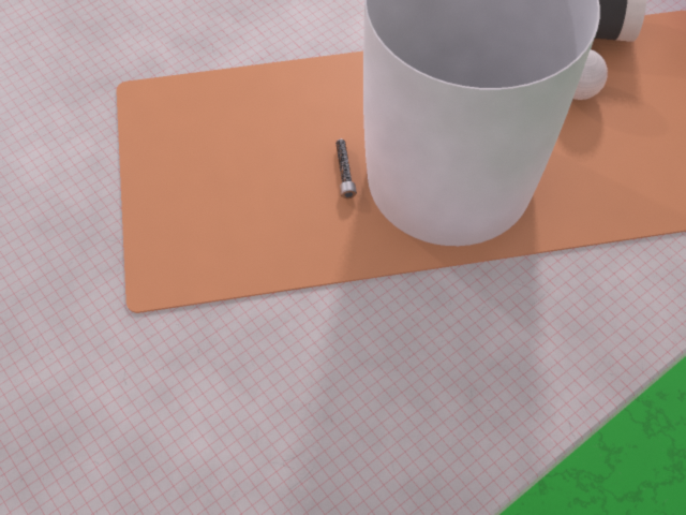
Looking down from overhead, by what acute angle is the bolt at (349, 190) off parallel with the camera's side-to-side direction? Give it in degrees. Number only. 83
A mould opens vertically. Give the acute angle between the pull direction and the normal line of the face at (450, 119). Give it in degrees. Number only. 90
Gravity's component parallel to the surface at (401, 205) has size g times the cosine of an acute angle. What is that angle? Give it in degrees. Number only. 3
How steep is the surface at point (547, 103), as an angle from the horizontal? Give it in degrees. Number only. 90
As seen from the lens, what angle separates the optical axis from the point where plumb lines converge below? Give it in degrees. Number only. 30
